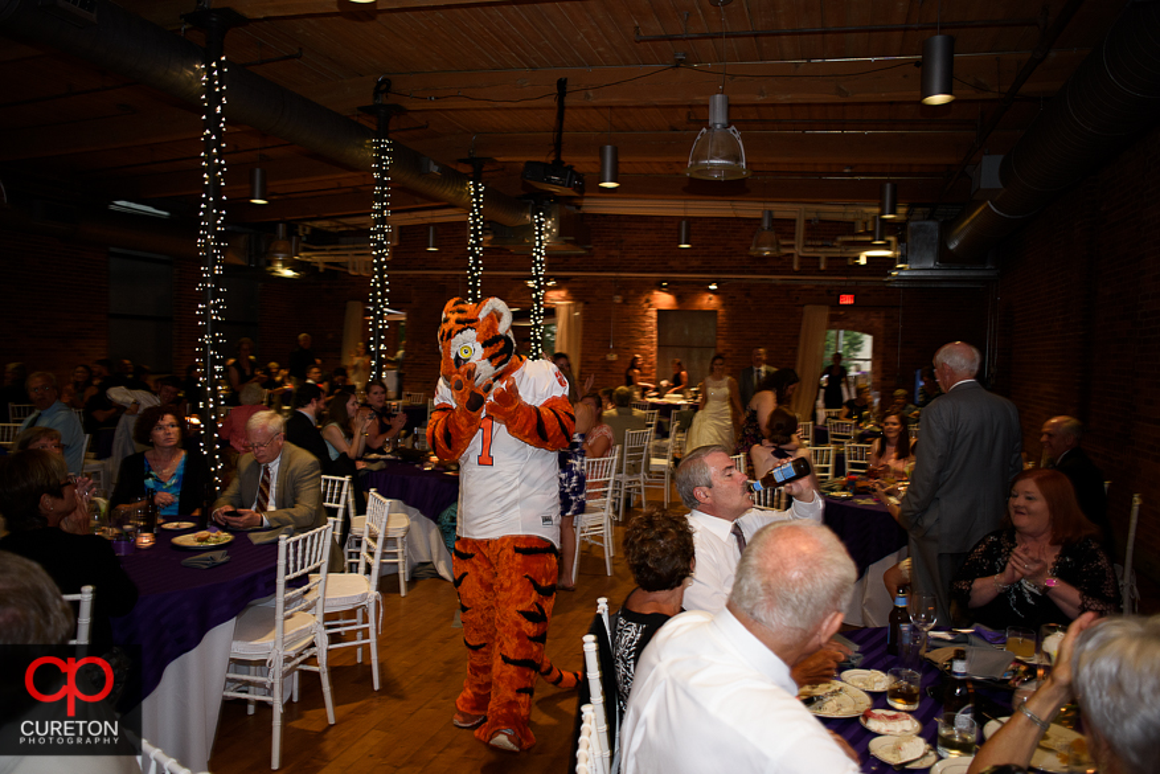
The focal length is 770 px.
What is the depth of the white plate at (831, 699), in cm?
195.5
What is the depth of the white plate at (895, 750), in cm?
174.3
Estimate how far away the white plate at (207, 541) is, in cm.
337.1
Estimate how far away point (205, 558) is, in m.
3.150
